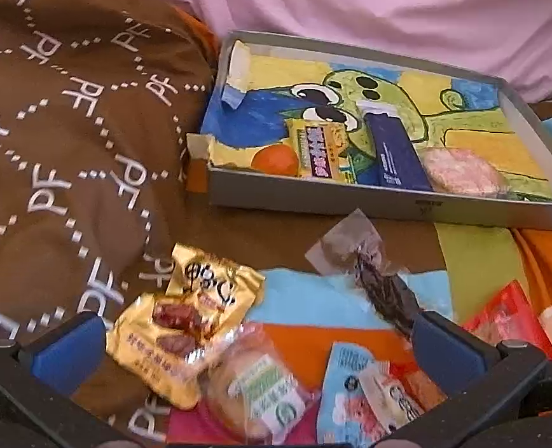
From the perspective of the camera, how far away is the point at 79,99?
0.992 ft

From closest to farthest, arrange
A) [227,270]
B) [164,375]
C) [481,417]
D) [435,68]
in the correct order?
[481,417], [164,375], [227,270], [435,68]

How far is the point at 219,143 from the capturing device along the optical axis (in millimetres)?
364

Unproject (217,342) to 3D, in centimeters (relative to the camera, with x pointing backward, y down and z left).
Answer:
(-25.6, 6.5, 3.2)

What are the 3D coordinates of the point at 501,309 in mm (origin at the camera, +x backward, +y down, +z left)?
(-316, 63, -164)

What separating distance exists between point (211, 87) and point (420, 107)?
0.238 metres

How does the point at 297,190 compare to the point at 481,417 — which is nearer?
the point at 481,417

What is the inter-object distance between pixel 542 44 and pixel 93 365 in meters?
0.656

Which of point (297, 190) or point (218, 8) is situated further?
point (218, 8)

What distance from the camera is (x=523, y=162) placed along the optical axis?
1.516ft

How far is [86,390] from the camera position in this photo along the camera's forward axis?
217 millimetres

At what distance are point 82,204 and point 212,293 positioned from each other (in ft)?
0.310

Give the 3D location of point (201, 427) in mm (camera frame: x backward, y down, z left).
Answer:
(-243, 112, 40)

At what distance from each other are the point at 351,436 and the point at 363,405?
24 millimetres

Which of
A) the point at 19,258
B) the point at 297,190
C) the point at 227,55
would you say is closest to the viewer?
the point at 19,258

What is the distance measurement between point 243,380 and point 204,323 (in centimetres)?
4.7

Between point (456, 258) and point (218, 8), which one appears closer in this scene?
point (456, 258)

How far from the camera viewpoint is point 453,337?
12.2 cm

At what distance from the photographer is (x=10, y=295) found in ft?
0.707

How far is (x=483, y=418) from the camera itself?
0.070 m

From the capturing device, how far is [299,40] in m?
0.513

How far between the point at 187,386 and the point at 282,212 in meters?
0.161

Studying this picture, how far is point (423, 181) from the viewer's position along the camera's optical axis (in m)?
0.373
